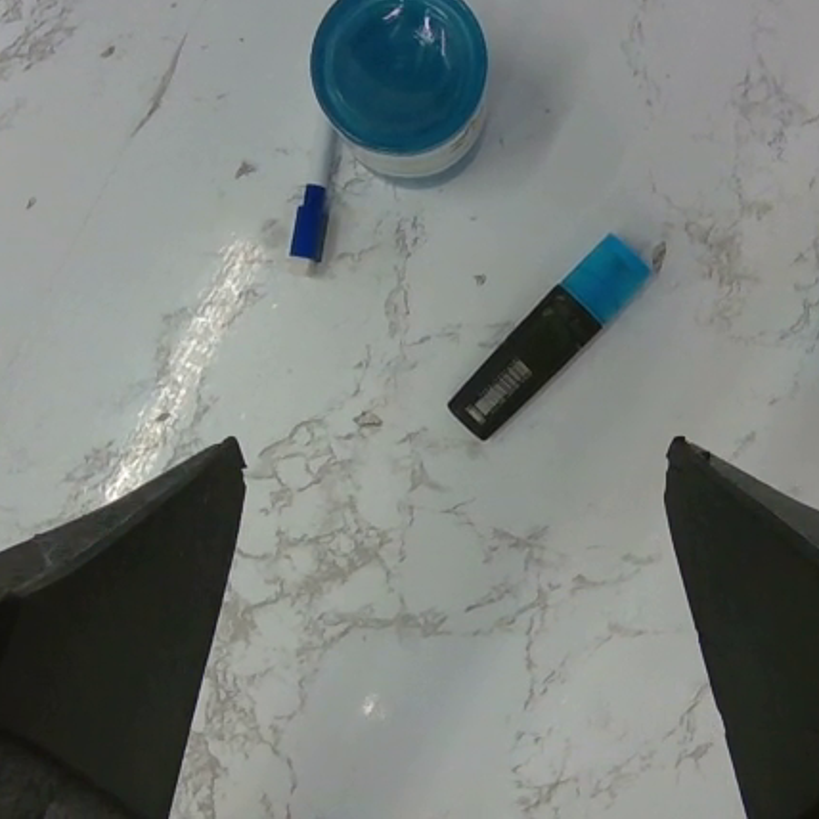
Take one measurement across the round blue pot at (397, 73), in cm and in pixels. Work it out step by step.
Physical size ≈ 6.4 cm
Edge pixels: (310, 78), (486, 78)
Apparent size = 486 − 310 = 176 px
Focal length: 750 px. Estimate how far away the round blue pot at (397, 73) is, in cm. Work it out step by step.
Depth = focal length × physical size / apparent size = 750 × 6.4 / 176 = 27.3 cm
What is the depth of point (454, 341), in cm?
34.1
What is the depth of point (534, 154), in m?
0.337
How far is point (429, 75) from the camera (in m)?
0.267
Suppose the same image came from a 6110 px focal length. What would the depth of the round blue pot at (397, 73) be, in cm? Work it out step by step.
Depth = focal length × physical size / apparent size = 6110 × 6.4 / 176 = 222.2 cm
